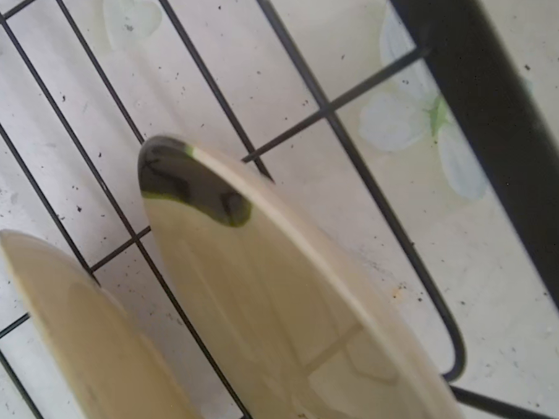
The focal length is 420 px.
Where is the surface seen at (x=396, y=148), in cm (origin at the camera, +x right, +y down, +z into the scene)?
(6.2, -3.2, 27.2)

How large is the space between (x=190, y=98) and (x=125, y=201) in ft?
0.206

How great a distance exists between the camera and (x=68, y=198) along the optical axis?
0.190 metres

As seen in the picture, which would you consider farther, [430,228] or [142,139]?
[430,228]

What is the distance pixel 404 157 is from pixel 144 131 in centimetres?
15.2

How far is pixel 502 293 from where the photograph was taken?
29.3 cm

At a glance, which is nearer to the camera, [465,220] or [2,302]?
[2,302]

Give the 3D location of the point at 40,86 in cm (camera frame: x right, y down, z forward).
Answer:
(-11.9, -5.8, 18.7)

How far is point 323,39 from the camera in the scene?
258 mm

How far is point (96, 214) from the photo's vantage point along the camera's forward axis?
196mm

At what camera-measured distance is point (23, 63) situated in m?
0.184

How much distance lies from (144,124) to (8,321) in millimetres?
117

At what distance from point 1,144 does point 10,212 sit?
32mm

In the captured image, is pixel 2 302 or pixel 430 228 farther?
pixel 430 228

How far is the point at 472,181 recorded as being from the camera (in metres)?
0.290

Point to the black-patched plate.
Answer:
(284, 291)

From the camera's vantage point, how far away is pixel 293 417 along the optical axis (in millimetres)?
127

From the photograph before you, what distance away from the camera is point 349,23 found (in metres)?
0.265
